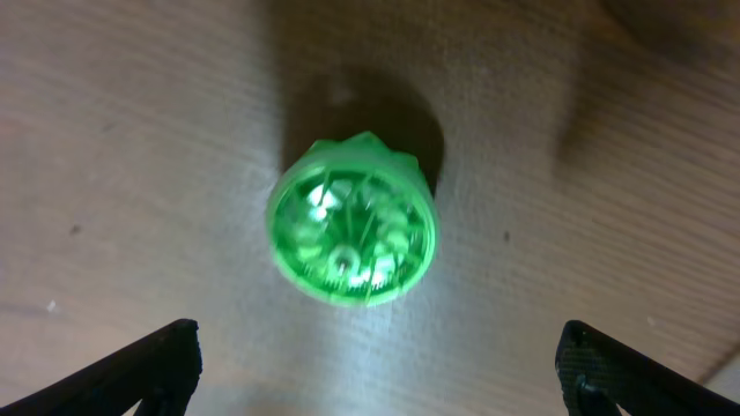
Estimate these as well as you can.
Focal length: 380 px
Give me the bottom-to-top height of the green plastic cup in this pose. Approx. 27mm
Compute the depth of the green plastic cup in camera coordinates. Approx. 107mm
